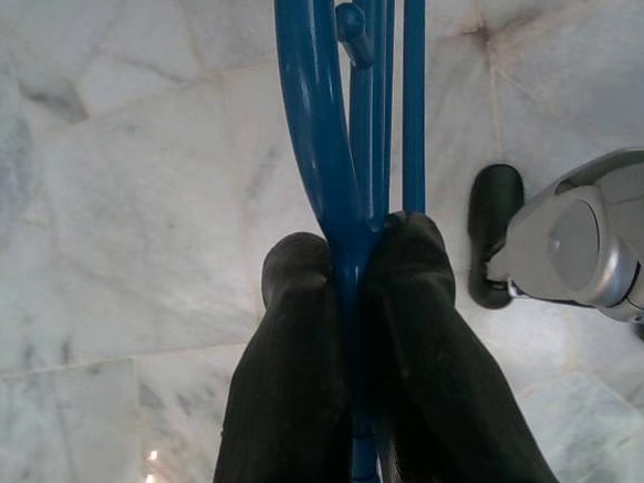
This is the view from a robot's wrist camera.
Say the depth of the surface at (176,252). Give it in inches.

26.2 in

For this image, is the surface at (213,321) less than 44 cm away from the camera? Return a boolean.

False

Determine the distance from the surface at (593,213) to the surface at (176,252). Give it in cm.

55.1 cm

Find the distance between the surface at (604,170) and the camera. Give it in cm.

27.8 cm

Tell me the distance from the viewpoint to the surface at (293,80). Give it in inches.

2.7 in

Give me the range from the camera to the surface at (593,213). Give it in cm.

27.3 cm

